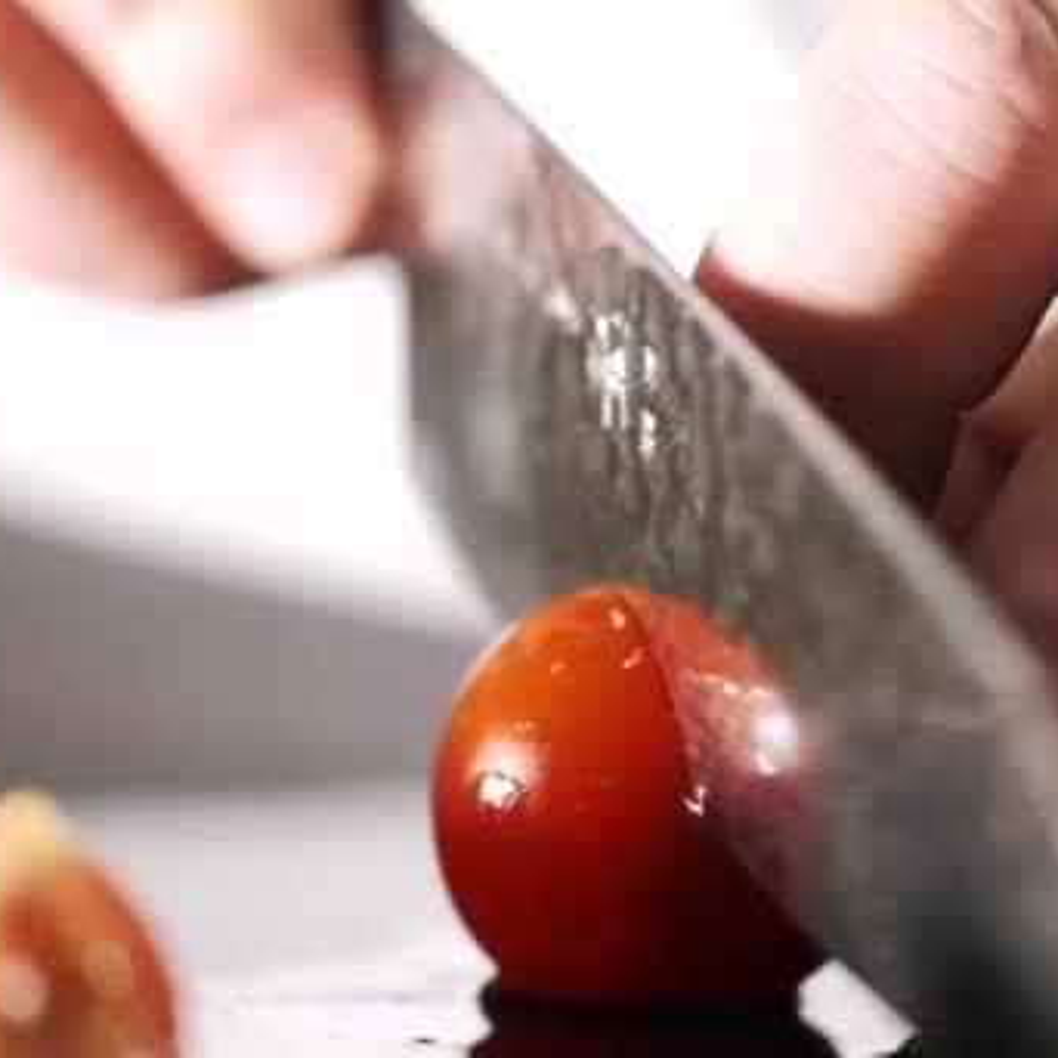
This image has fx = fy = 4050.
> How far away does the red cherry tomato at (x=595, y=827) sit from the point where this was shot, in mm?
265 mm
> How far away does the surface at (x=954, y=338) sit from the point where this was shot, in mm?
276 mm
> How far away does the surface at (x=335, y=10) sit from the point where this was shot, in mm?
302 mm
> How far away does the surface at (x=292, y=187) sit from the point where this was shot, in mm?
307 mm
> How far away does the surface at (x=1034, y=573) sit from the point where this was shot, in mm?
249 mm
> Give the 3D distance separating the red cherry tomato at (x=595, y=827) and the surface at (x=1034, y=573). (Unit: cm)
3.6 cm
